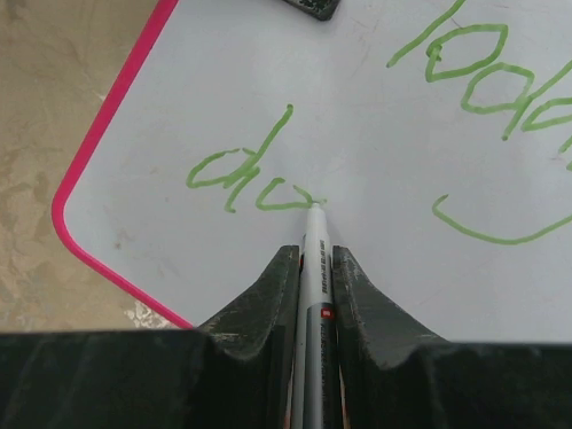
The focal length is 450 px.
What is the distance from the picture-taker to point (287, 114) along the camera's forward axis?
6.92 inches

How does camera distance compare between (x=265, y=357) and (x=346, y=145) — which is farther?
(x=346, y=145)

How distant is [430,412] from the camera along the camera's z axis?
0.113ft

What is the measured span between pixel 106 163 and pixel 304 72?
9.8 cm

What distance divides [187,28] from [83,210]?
0.333 ft

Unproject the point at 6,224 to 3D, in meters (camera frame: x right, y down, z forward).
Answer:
(-0.169, 0.006, 0.285)

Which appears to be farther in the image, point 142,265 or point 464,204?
point 142,265

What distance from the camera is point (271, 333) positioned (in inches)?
3.13

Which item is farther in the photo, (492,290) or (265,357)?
(492,290)

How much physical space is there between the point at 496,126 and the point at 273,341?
0.130m

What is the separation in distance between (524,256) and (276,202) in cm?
10.6

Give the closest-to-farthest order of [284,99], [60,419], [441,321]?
[60,419], [284,99], [441,321]

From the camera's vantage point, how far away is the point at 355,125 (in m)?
0.172

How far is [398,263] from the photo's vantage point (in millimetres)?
191

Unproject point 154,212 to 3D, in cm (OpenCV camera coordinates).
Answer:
(-5.9, -0.1, 20.8)

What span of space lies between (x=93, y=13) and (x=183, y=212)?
172 millimetres

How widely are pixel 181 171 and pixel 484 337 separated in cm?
15.2

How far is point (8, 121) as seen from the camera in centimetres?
28.8

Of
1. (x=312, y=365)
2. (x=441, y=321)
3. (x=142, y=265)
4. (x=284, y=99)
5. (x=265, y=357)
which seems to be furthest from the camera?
(x=142, y=265)

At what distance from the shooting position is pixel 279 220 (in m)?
0.195

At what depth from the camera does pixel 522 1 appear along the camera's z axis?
14.3 centimetres

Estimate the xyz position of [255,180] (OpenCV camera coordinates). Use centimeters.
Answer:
(-1.3, -1.4, 19.1)

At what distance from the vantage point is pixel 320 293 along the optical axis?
0.396 ft
